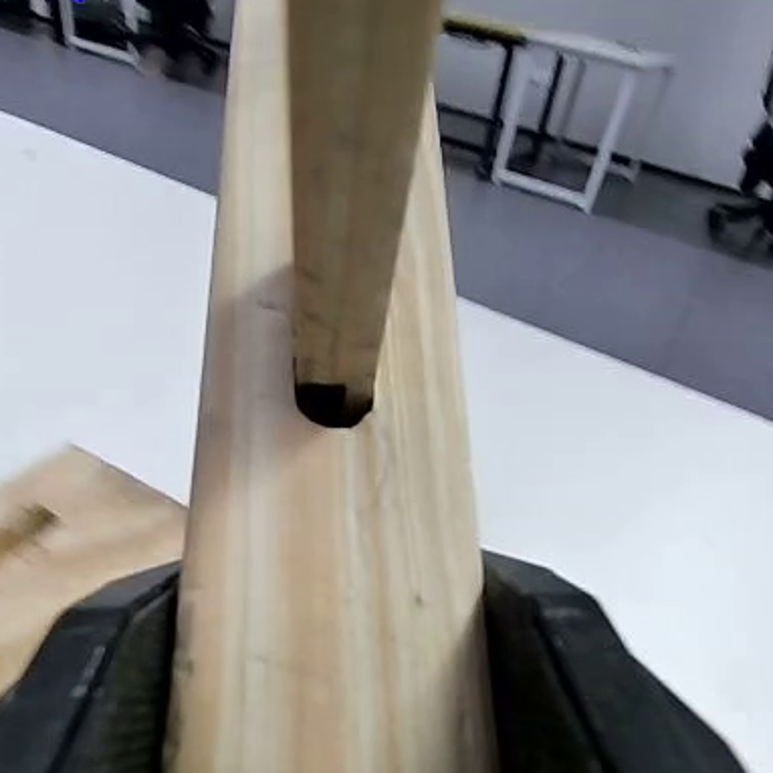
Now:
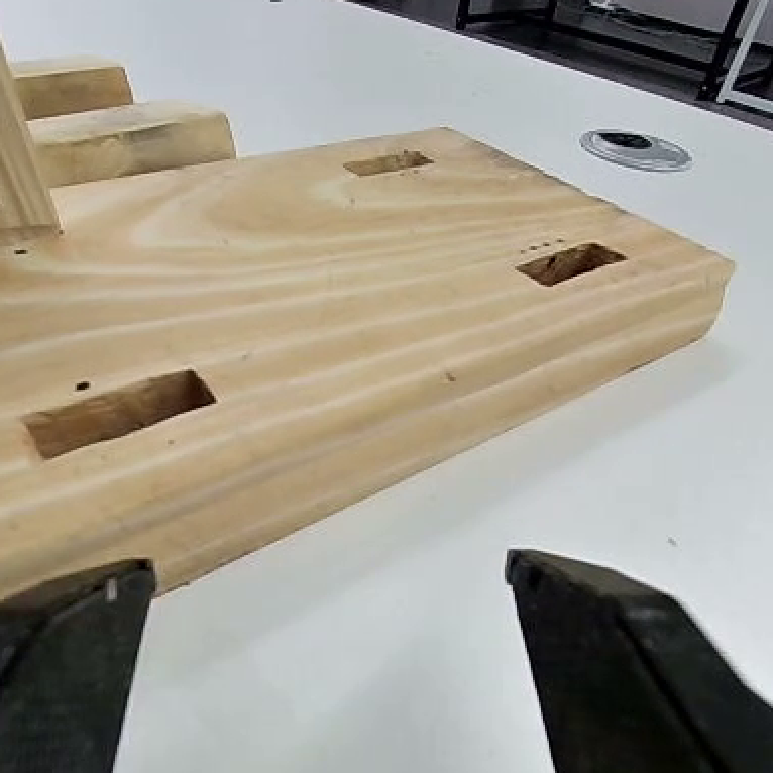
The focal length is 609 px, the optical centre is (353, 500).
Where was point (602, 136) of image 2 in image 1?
hidden
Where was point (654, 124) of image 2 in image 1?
hidden
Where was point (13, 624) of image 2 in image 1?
on the gripper
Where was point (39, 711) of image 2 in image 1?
on the gripper
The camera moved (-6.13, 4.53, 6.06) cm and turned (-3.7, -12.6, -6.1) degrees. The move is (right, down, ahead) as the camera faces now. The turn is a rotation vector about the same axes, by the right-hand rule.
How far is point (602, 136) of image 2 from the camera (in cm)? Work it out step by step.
Same point in image 1: hidden, so can't triangulate
Depth ≈ 40.1 cm
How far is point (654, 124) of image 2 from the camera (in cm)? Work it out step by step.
Same point in image 1: hidden, so can't triangulate
Depth ≈ 42.2 cm
